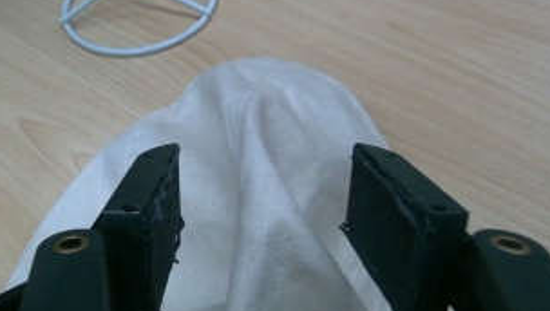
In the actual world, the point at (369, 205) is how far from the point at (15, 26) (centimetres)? That's roughly 35.1 cm.
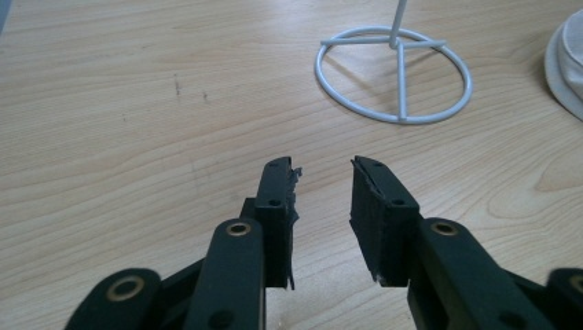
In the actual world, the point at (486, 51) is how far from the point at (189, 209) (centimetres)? That's roughly 31.0 cm.
